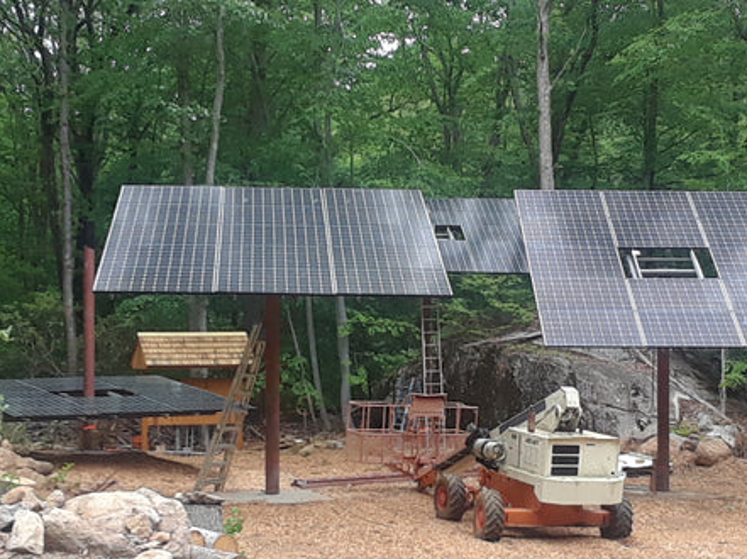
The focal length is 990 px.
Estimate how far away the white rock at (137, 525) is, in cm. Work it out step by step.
Opposite edges: (125, 526), (153, 526)
Actual size: about 25.0 cm
Size in pixels = 153 - 125 = 28 px
Distance from the camera = focal length * actual size / size in pixels = 990 * 25.0 / 28 = 883.9 cm
